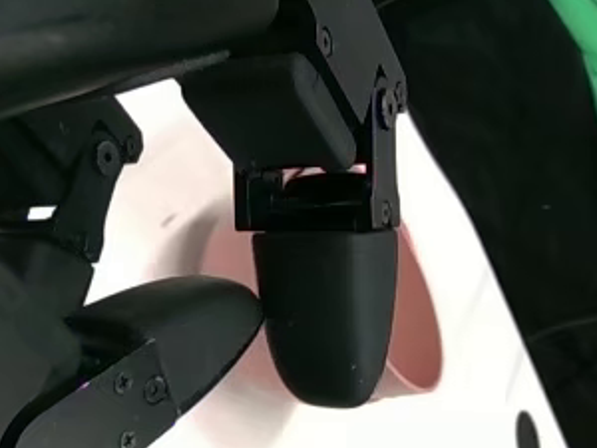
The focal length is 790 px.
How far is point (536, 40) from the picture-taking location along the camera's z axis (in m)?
0.879

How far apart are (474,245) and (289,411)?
1.139 ft

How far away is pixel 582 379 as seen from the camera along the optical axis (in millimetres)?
1039

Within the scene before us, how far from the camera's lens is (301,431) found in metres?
0.438

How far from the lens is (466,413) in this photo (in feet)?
2.054

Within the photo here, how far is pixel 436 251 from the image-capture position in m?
0.654

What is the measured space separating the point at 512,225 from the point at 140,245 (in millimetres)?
701

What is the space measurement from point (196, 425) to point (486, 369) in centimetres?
37.5

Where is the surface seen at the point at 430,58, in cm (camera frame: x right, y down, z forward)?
(15.6, -19.4, 93.3)

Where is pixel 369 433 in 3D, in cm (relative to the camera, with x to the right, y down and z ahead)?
(4.4, 13.2, 49.6)

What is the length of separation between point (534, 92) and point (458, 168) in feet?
0.431

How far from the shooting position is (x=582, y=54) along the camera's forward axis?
86.8 cm

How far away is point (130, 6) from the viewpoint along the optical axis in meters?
0.076

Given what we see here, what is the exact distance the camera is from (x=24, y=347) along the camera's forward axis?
0.315 feet

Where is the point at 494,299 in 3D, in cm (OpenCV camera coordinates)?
(18.3, 7.1, 73.8)

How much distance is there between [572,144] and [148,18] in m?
0.896

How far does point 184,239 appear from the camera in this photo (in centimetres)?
39.4
